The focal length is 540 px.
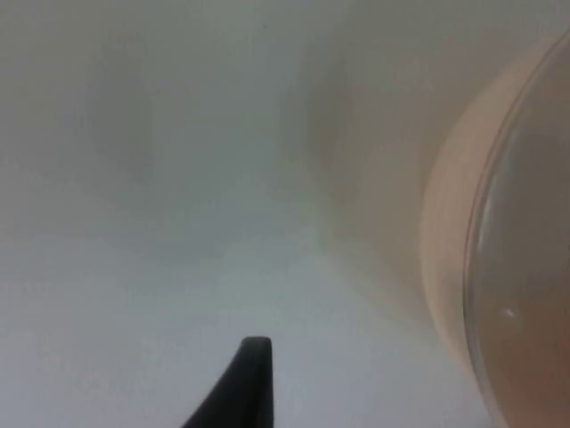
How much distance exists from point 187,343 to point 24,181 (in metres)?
0.074

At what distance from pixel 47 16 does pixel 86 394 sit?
120mm

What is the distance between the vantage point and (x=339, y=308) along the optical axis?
0.665 ft

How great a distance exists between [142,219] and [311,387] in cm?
8.8

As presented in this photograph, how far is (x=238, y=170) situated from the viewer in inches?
7.26

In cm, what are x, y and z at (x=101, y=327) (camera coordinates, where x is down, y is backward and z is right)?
(3.4, -18.1, -6.2)

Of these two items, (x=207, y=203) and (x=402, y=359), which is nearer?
(x=207, y=203)

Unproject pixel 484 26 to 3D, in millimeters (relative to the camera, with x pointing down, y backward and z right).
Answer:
(-71, -199, 71)

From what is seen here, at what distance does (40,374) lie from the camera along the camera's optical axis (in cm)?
17.9

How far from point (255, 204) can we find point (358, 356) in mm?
71

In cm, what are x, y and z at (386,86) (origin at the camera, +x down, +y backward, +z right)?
(-4.8, -19.3, 3.4)

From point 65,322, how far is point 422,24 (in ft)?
0.515

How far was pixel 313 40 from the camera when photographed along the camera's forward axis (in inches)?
7.24

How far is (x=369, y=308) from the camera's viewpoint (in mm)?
206

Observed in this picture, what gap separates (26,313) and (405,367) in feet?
0.451

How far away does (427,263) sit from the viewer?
208 millimetres

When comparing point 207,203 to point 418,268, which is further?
point 418,268

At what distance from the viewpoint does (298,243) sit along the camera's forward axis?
0.194 metres

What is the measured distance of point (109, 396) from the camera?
0.609ft

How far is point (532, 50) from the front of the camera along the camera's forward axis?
0.204 m

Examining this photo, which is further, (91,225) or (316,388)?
(316,388)
